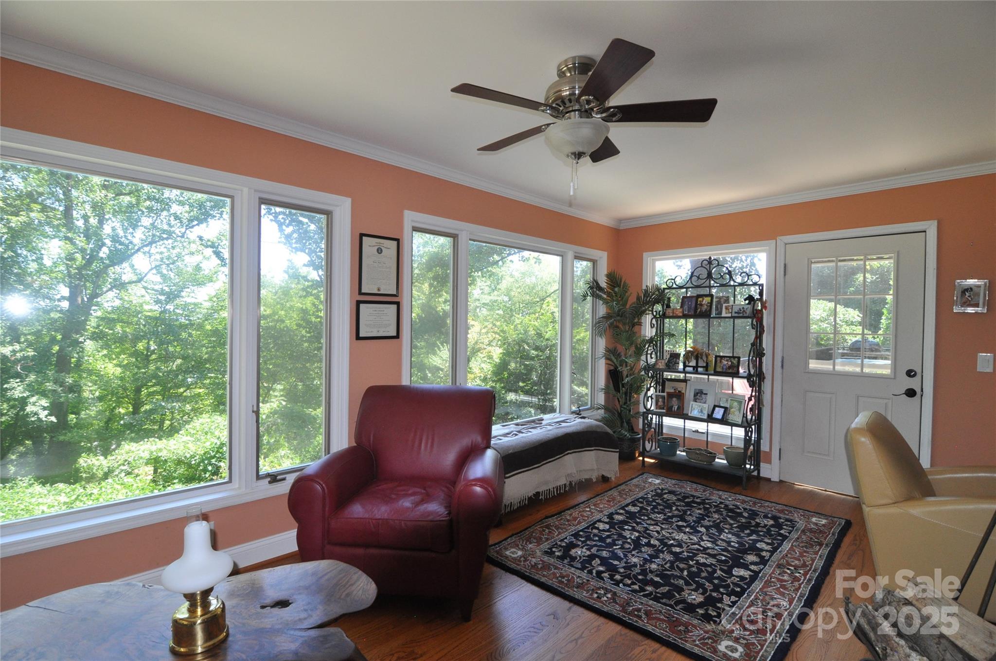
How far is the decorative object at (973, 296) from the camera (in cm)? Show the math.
Endpoints: (954, 296), (987, 296)
Physical size ≈ 22.5 cm
Apparent size = 987 - 954 = 33 px
Focal length ≈ 440 px
Distance = focal length * physical size / apparent size = 440 * 22.5 / 33 = 300.0 cm
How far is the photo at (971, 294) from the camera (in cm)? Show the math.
Endpoints: (954, 296), (987, 296)
Physical size ≈ 22.6 cm
Apparent size = 987 - 954 = 33 px
Distance = focal length * physical size / apparent size = 440 * 22.6 / 33 = 301.3 cm
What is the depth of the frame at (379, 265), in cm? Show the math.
Endpoints: (379, 235), (379, 295)
Physical size ≈ 39.0 cm
Apparent size = 295 - 235 = 60 px
Distance = focal length * physical size / apparent size = 440 * 39.0 / 60 = 286.0 cm
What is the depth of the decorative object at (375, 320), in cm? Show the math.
Endpoints: (355, 320), (400, 320)
Physical size ≈ 28.9 cm
Apparent size = 400 - 355 = 45 px
Distance = focal length * physical size / apparent size = 440 * 28.9 / 45 = 282.6 cm
